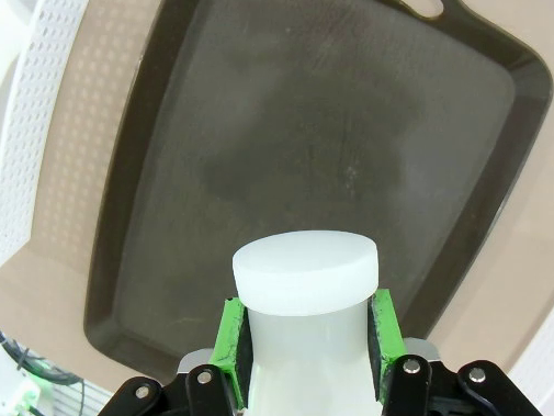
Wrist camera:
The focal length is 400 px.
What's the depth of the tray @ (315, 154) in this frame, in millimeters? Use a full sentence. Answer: Seen from the camera, the tray @ (315, 154) lies at a depth of 298 millimeters.
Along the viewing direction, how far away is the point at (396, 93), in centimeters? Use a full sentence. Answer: The point at (396, 93) has a depth from the camera of 27.8 centimeters.
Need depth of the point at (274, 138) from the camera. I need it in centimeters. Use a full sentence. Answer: The point at (274, 138) appears at a camera distance of 29.8 centimeters.
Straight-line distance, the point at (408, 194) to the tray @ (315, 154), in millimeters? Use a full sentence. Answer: The 3D distance between the point at (408, 194) and the tray @ (315, 154) comes to 79 millimeters.
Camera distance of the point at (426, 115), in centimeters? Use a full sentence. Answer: Seen from the camera, the point at (426, 115) lies at a depth of 27.9 centimeters.
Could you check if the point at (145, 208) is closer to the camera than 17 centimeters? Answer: No.
